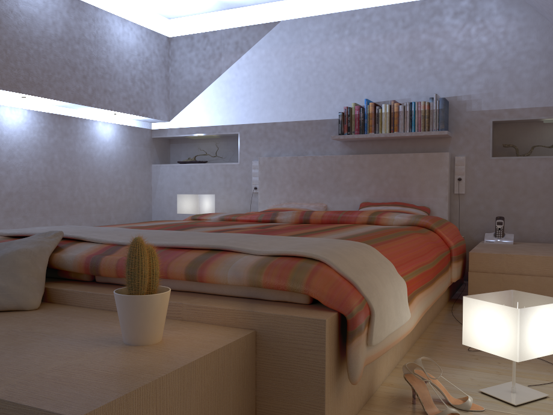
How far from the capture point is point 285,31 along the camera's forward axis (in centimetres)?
474

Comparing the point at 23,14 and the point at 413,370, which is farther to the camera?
the point at 23,14

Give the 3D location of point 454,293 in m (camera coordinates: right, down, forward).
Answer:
(1.19, 0.58, 3.56)

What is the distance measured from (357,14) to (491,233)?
2.09m

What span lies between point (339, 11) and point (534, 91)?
170cm

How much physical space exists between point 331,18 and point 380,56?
1.86 ft

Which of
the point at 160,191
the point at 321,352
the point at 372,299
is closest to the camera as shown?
the point at 321,352

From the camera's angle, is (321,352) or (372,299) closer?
(321,352)

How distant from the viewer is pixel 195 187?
17.1ft

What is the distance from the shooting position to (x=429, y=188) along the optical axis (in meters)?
4.13

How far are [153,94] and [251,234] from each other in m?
3.09

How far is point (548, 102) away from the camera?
12.6 ft

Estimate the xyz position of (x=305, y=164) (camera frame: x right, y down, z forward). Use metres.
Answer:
(0.25, -0.37, 4.58)

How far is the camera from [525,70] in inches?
154

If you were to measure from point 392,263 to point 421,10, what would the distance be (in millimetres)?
2938

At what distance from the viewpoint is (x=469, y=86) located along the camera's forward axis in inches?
160

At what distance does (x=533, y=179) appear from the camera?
3.90 m

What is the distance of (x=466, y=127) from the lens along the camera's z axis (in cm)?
409

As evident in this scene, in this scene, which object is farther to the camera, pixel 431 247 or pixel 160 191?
pixel 160 191

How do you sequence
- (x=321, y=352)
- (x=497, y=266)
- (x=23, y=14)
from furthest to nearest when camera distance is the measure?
(x=23, y=14) > (x=497, y=266) > (x=321, y=352)

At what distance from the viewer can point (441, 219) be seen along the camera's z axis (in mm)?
3311

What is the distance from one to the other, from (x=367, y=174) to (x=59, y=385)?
139 inches

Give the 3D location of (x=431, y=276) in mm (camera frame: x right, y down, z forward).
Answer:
(698, 309, 2400)
